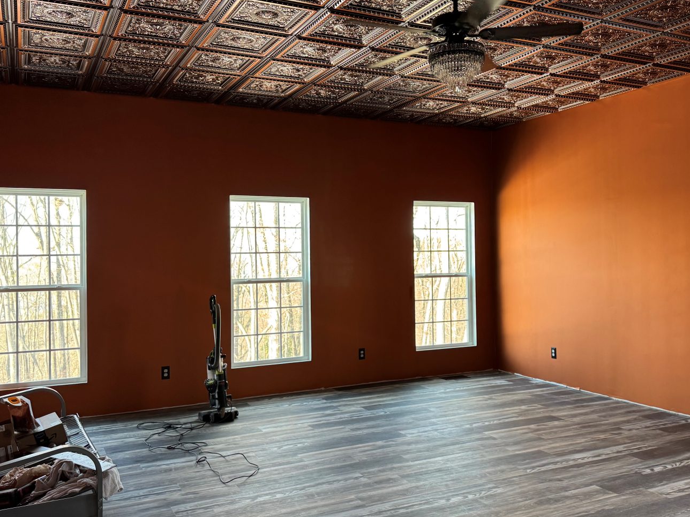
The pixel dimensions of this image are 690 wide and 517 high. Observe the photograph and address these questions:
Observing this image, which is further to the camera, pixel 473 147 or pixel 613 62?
pixel 473 147

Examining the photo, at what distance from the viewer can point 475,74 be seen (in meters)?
3.81

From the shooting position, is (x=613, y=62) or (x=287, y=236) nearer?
(x=613, y=62)

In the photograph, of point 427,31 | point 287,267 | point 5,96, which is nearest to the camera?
point 427,31

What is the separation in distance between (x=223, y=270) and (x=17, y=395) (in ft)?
8.95

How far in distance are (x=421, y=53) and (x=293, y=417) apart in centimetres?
338

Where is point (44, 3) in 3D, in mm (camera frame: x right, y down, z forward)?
(-1820, -1551, 4201)

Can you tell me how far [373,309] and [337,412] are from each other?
1672 millimetres

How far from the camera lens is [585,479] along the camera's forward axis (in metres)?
4.24

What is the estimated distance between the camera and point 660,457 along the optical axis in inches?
182

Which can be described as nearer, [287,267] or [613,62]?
[613,62]

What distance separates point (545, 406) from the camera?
6.29 metres

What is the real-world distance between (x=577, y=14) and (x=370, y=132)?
3.65 meters

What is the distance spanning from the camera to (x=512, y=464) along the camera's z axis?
15.1ft

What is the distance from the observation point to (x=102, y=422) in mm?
6151

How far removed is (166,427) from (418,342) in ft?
10.5

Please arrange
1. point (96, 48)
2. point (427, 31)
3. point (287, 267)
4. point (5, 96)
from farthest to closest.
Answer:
point (287, 267), point (5, 96), point (96, 48), point (427, 31)

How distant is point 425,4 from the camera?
4.11 meters

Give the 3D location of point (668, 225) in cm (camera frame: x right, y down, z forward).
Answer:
(294, -30, 598)

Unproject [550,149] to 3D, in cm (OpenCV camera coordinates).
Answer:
(229, -121, 738)

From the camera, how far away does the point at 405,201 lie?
25.9 feet

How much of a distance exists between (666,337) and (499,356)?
257 centimetres

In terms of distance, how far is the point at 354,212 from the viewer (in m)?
7.59
